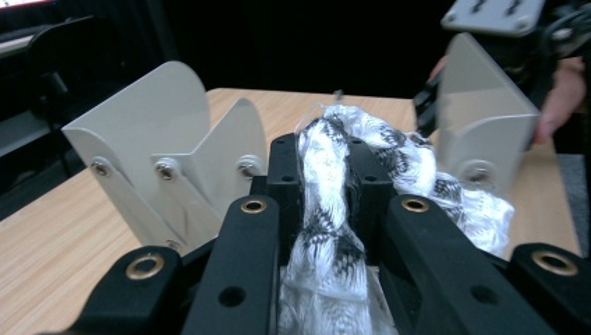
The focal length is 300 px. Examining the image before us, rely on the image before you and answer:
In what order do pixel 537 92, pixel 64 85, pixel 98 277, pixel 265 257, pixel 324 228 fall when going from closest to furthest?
pixel 265 257, pixel 324 228, pixel 537 92, pixel 98 277, pixel 64 85

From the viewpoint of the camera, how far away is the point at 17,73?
4.521 ft

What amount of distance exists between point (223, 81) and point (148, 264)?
1534 mm

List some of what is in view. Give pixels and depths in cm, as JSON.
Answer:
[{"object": "crinkled black-and-white plastic bag", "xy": [335, 183], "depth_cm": 8.7}]

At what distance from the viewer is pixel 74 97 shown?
5.253 ft

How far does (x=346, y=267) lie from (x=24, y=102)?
201.3 cm

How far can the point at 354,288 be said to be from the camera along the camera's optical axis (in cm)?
7.4

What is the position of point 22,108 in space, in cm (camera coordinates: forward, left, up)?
(155.2, 140.9, 31.0)

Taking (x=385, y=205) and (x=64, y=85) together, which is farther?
(x=64, y=85)

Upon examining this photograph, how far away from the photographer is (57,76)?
1622 mm

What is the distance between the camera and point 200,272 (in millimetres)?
70

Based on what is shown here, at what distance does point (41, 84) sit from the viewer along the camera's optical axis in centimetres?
138.3

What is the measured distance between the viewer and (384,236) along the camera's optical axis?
80mm

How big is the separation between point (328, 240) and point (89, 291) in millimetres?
296

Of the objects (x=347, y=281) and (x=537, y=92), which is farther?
(x=537, y=92)

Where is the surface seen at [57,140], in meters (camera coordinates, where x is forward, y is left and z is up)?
(1.636, 1.297, 0.152)

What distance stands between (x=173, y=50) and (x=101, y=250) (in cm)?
130.7

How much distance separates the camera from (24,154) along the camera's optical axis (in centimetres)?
172.2
